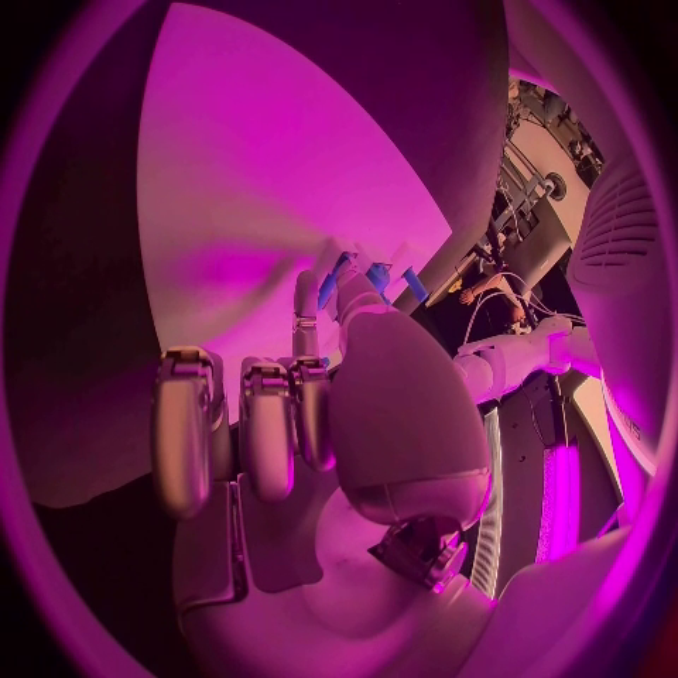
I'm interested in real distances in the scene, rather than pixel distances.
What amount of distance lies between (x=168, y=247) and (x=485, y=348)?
49.8 centimetres

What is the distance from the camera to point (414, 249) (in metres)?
0.225

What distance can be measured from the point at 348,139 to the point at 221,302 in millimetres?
102

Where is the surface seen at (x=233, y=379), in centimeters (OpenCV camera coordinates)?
(-10.5, 3.5, 18.1)

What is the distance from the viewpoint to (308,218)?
0.101 meters

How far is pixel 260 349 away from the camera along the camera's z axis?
175mm

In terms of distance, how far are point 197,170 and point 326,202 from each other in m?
0.070

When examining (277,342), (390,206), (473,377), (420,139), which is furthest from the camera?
(473,377)

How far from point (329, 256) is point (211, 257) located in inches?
3.06

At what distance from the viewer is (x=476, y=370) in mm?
314

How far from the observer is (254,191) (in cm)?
7.0

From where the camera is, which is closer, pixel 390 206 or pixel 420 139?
pixel 420 139

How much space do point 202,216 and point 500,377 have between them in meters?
0.494

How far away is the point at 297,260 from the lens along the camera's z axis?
12.1 centimetres

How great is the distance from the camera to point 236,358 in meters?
0.158

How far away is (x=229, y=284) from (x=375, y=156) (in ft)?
0.342

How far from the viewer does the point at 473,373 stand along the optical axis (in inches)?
12.42

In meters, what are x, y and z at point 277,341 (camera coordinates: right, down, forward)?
(-0.057, 0.003, 0.187)

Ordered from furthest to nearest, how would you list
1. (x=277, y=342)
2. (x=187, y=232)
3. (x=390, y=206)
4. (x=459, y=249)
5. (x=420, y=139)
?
(x=459, y=249)
(x=277, y=342)
(x=390, y=206)
(x=420, y=139)
(x=187, y=232)

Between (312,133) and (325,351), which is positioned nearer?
(312,133)

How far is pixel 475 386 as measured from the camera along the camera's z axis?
1.020 ft

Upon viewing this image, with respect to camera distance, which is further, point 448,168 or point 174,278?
point 448,168

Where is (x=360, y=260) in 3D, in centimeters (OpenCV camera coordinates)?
(2.1, -4.8, 14.1)
